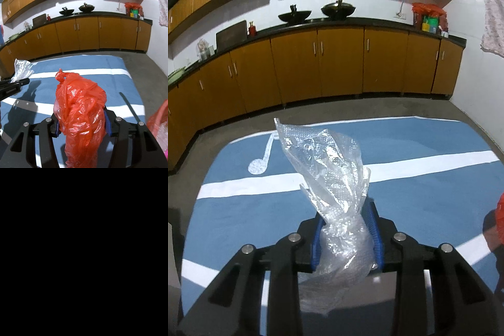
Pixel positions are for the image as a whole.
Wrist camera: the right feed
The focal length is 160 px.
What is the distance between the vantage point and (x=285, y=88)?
48.25 inches

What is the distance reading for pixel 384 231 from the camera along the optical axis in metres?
0.08

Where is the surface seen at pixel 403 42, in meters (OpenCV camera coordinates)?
(0.558, -1.107, 0.970)

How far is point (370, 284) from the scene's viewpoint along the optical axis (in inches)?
4.26

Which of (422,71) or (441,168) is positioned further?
(422,71)

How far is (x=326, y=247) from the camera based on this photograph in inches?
3.25

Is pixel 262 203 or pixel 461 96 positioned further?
pixel 461 96

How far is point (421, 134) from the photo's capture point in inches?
9.26

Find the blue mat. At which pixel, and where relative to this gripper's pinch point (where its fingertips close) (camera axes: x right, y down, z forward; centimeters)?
[439, 186], offset (11.9, -1.3, 3.8)

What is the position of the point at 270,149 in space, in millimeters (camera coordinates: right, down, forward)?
(-104, -29, 236)

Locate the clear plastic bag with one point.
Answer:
[327, 176]

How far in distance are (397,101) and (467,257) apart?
1.55 m

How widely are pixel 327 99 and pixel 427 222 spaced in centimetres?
148.7

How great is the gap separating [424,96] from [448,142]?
170.0 centimetres

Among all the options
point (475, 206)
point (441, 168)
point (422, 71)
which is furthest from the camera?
point (422, 71)

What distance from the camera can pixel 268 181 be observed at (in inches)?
7.61

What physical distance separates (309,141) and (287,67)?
52.21 inches

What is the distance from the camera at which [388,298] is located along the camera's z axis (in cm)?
9.7

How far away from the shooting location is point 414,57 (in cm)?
108.2
